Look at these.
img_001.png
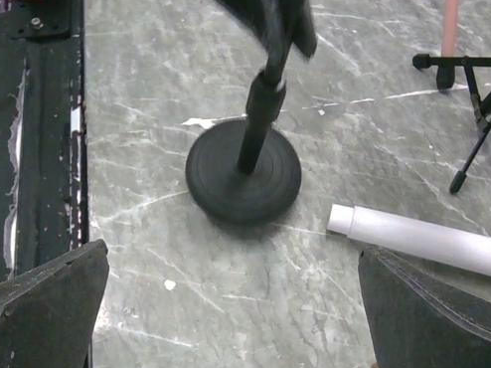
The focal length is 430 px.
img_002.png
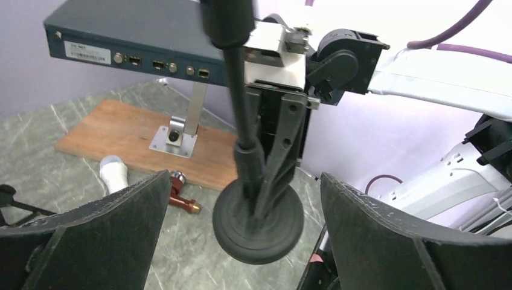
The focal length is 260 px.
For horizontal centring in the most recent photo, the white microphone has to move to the right.
